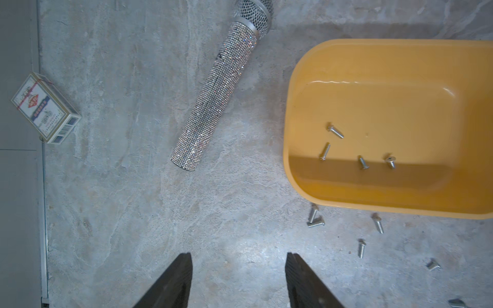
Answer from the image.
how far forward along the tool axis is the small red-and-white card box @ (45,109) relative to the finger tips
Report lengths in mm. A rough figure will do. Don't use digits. two hundred one millimetres
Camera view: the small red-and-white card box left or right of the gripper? left
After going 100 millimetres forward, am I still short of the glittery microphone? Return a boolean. true
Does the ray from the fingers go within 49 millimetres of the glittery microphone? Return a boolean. false
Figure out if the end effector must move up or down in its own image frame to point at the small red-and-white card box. up
